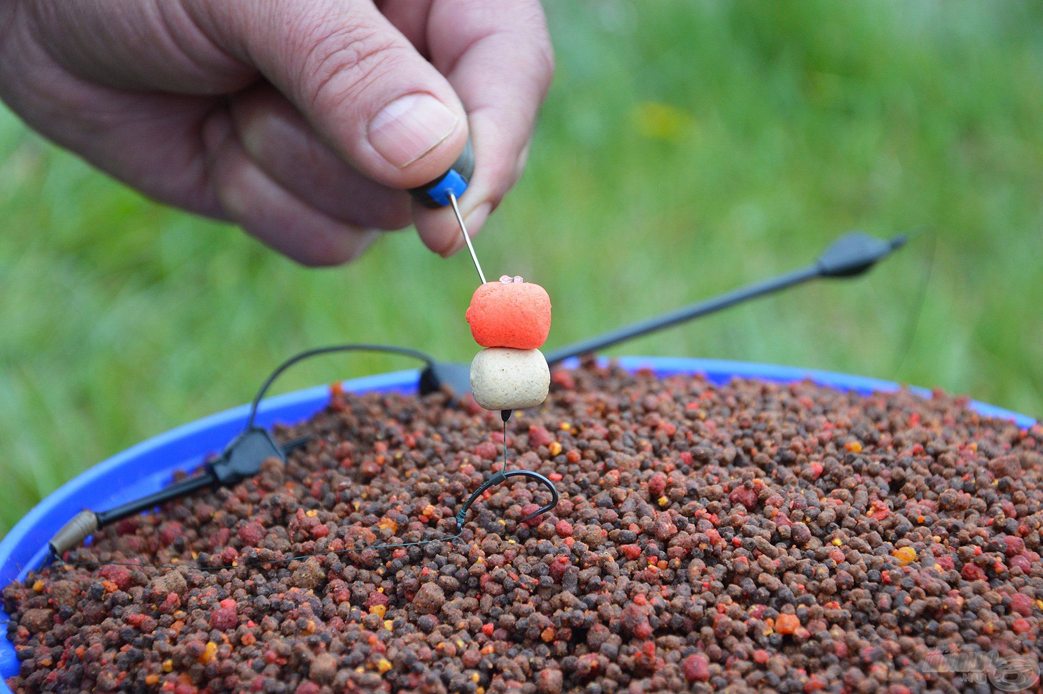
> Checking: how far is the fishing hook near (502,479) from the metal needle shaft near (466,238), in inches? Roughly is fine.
2 in
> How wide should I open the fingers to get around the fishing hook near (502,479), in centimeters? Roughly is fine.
1 cm
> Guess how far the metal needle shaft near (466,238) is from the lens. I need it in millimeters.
243 mm
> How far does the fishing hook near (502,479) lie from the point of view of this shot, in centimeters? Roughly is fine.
23 cm
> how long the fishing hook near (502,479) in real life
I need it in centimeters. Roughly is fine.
2 cm
